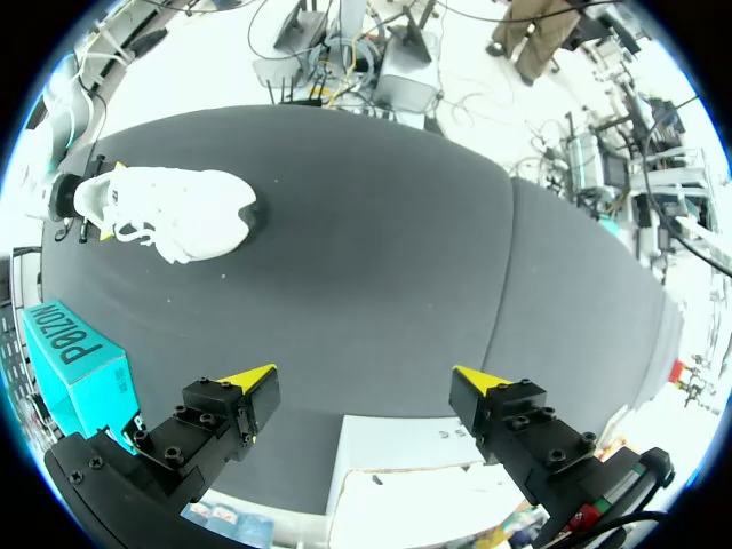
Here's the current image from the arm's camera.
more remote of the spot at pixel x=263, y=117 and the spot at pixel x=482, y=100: the spot at pixel x=482, y=100
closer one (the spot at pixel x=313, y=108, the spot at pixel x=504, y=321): the spot at pixel x=313, y=108
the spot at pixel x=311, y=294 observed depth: 27.3cm
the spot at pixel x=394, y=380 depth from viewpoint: 29.4cm
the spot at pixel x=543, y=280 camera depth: 30.8cm
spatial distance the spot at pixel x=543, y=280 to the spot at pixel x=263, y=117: 47.4cm
